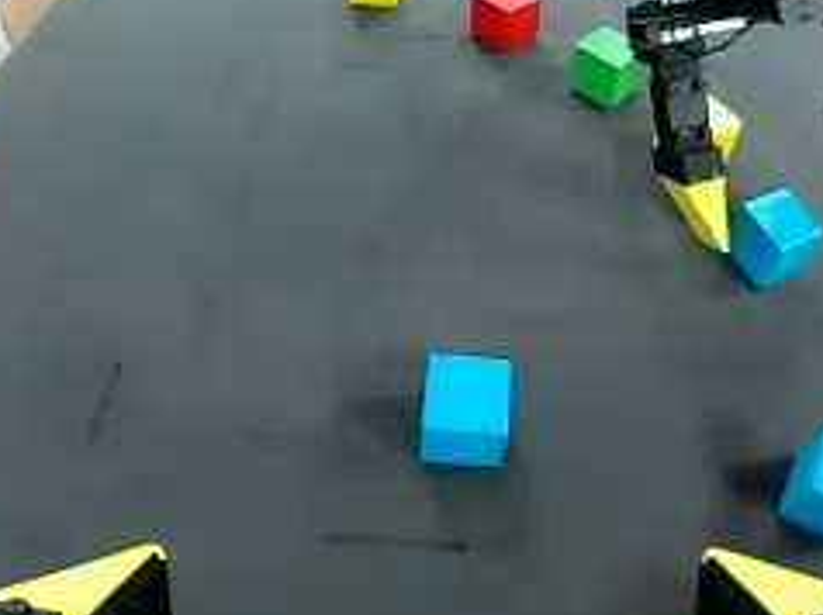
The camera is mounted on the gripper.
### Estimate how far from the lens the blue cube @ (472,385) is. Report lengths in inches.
10.1 inches.

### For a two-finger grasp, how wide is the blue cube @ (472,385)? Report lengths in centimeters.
3.0 centimeters.

